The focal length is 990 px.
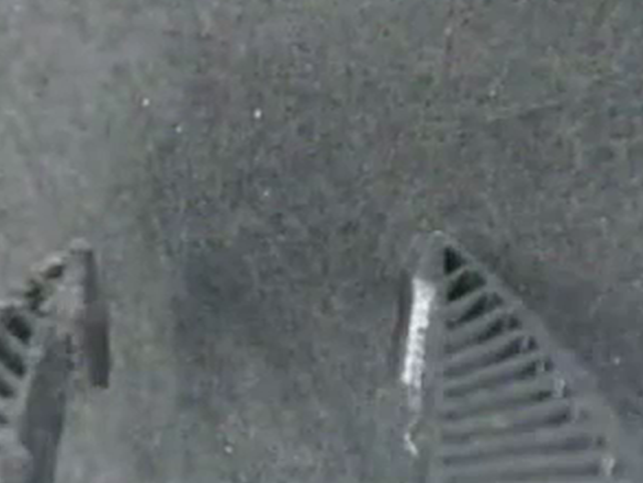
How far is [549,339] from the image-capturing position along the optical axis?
4.37 inches

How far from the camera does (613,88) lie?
0.135 m

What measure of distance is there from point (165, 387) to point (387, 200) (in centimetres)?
3.9

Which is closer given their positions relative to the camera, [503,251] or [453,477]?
[453,477]

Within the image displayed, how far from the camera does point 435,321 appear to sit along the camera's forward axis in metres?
0.113

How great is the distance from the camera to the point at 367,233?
13.6cm

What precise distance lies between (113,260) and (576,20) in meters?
0.069

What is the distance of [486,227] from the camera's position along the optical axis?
0.137 metres

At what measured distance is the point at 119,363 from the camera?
0.447 ft

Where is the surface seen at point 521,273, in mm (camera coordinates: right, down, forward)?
(26, 4, 138)

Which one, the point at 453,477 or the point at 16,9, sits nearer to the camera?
the point at 453,477

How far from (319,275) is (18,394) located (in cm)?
5.0

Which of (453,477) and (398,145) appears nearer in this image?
(453,477)

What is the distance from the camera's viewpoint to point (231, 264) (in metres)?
0.135

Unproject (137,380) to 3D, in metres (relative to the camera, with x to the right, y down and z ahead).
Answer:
(-0.025, 0.019, 0.137)

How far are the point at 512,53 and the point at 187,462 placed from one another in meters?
0.070

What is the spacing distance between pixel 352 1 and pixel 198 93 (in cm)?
2.4

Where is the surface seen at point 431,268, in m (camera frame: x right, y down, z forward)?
(0.013, 0.003, 0.121)

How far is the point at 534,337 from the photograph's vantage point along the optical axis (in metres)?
0.111

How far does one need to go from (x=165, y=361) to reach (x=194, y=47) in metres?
0.043

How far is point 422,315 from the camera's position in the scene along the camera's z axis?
116 millimetres
